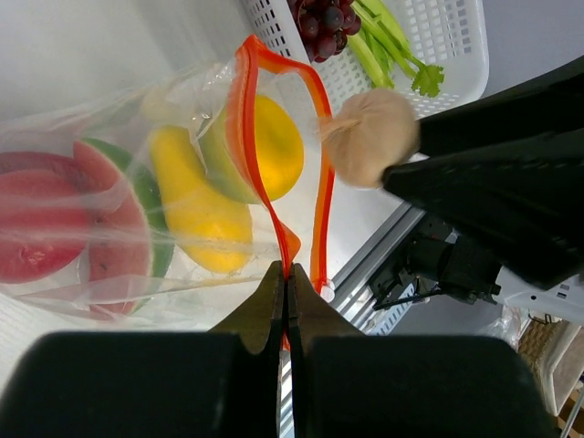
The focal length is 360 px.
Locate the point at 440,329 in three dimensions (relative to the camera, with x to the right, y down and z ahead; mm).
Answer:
(282, 207, 680)

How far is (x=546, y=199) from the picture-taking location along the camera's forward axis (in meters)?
0.121

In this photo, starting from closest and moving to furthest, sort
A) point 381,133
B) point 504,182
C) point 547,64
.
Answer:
point 504,182 → point 381,133 → point 547,64

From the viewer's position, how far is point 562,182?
0.376ft

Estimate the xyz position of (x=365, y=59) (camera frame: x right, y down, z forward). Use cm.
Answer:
(8.5, -19.2, 41.8)

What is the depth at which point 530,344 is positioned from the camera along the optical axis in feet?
3.298

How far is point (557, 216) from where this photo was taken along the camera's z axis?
0.123m

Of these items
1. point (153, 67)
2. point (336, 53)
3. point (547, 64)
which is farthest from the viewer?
point (547, 64)

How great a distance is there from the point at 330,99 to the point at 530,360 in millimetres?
1031

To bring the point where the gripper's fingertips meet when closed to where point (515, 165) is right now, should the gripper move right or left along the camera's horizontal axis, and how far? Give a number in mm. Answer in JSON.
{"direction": "right", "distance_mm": 78}

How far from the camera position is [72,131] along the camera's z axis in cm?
28.1

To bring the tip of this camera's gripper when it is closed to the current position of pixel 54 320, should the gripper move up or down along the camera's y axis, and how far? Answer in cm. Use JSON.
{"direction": "down", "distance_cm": 6.5}

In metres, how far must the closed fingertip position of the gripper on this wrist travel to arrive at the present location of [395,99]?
0.086

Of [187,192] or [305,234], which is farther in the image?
[305,234]

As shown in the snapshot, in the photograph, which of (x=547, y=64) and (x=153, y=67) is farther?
(x=547, y=64)

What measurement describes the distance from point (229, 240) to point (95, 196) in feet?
0.363

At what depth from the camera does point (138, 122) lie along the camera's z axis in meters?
0.303

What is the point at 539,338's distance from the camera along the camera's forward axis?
1.038 meters

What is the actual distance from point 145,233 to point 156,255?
0.93 inches

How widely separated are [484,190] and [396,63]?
0.389 m

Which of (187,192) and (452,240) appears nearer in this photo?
(187,192)

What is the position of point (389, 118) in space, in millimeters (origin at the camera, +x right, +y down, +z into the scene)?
(40, -44, 149)

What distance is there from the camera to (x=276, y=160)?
237 millimetres

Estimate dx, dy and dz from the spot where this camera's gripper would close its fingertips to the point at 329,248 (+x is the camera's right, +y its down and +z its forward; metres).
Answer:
(0.050, 0.015, 0.321)

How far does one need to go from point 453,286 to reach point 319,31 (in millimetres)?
360

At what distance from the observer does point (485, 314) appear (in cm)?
78.6

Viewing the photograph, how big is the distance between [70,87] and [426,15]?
0.394 meters
